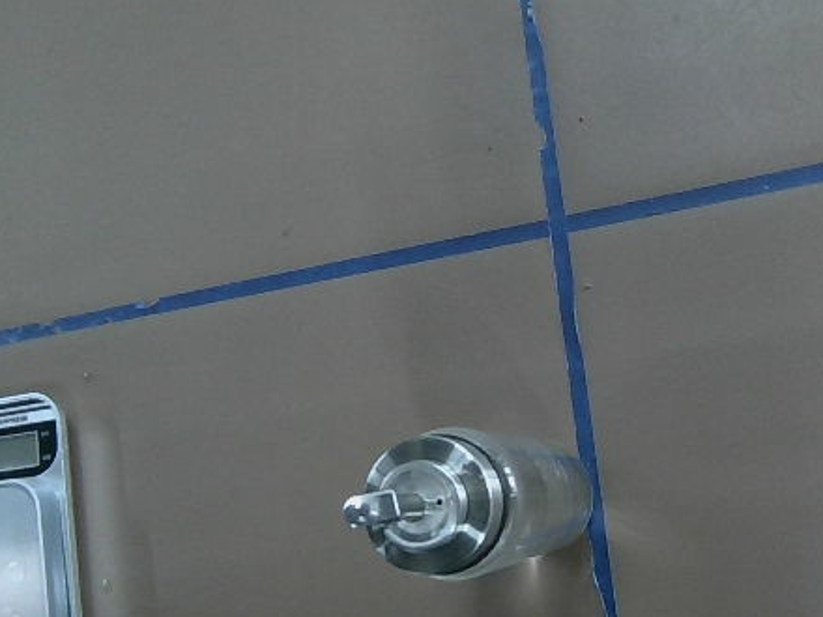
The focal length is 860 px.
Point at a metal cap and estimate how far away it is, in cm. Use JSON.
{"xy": [431, 503], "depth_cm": 30.9}
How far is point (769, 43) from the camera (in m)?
0.463
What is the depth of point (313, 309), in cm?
51.5
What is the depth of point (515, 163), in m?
0.492
